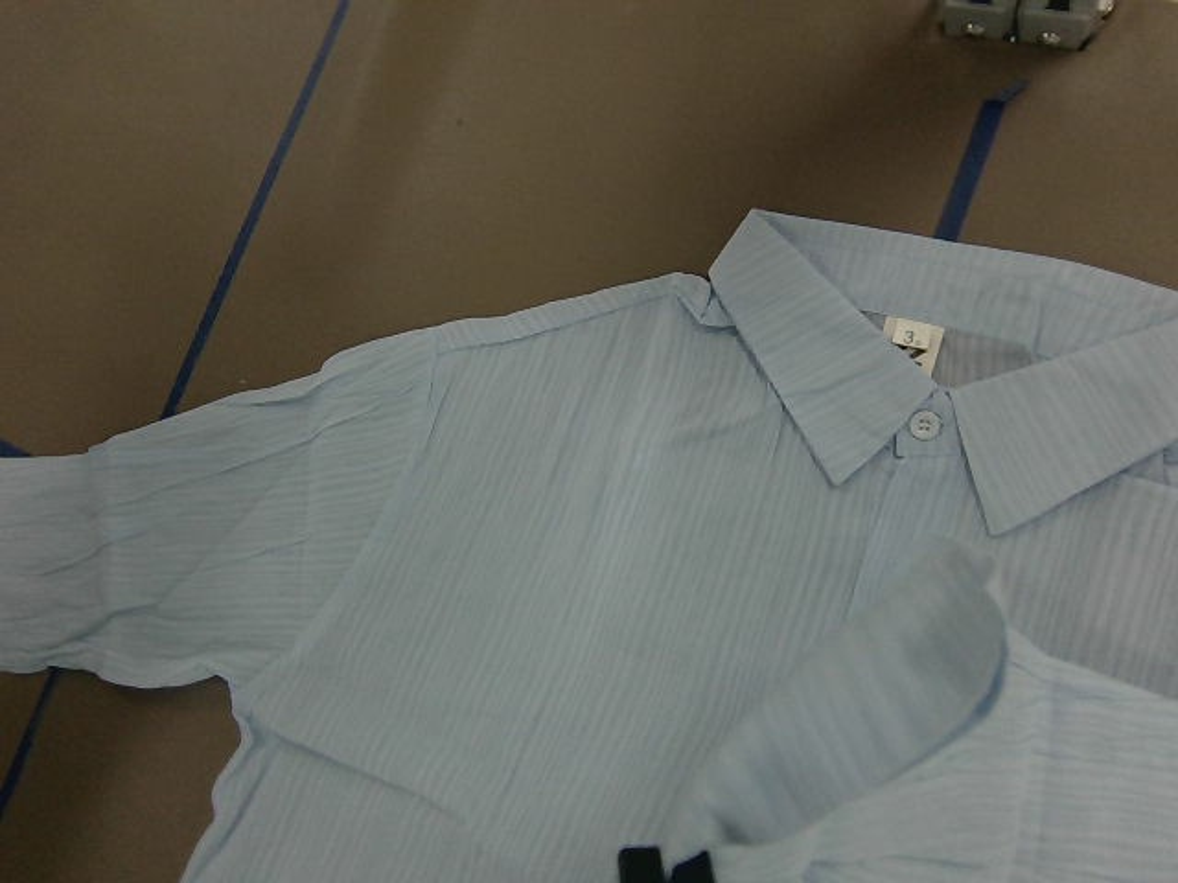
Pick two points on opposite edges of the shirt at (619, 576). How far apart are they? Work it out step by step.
True size ≈ 24.1 cm
Opposite edges: (534, 307), (684, 778)
Size in the image = √((684 - 534)² + (778 - 307)²) = 494 px
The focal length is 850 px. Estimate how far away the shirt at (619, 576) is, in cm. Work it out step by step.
Depth = focal length · true size / size in the image = 850 · 24.1 / 494 = 41.5 cm
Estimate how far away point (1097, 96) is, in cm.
37.7
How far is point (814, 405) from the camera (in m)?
0.39
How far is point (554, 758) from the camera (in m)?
0.39
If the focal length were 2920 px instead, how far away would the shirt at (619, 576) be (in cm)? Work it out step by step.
Depth = focal length · true size / size in the image = 2920 · 24.1 / 494 = 142.5 cm
